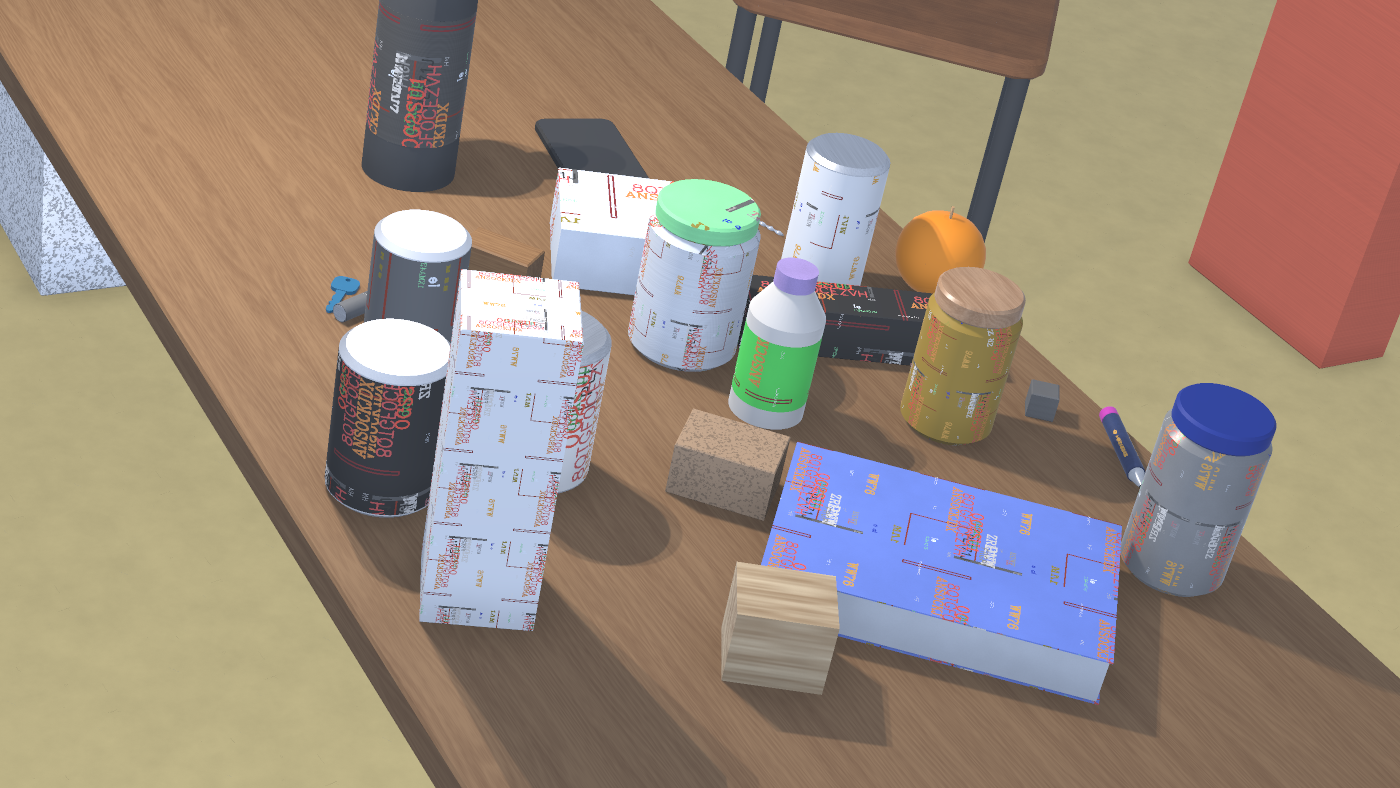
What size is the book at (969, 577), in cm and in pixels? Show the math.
Actual size ≈ 22.7 cm
Edge pixels: (772, 525), (1115, 616)
Apparent size = √((1115 − 772)² + (616 − 525)²) = 355 px
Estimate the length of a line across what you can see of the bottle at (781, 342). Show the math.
Actual size ≈ 5.4 cm
Edge pixels: (743, 334), (818, 351)
Apparent size = √((818 − 743)² + (351 − 334)²) = 77 px
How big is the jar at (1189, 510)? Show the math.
Actual size ≈ 14.6 cm
Edge pixels: (1160, 590), (1235, 388)
Apparent size = √((1235 − 1160)² + (590 − 388)²) = 215 px
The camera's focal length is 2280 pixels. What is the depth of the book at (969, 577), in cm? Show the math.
Distance from the camera = focal length × actual size / apparent size = 2280 × 22.7 / 355 = 145.8 cm
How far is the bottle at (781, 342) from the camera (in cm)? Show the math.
Distance from the camera = focal length × actual size / apparent size = 2280 × 5.4 / 77 = 159.9 cm
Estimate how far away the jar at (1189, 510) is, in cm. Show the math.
Distance from the camera = focal length × actual size / apparent size = 2280 × 14.6 / 215 = 154.8 cm
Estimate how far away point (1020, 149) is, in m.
3.896
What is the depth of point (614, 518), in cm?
151.3
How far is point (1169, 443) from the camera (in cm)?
150.7
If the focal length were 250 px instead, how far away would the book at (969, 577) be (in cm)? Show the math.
Distance from the camera = focal length × actual size / apparent size = 250 × 22.7 / 355 = 16.0 cm
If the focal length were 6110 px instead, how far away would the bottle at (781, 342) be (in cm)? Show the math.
Distance from the camera = focal length × actual size / apparent size = 6110 × 5.4 / 77 = 428.5 cm
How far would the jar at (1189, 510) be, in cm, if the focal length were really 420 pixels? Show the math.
Distance from the camera = focal length × actual size / apparent size = 420 × 14.6 / 215 = 28.5 cm
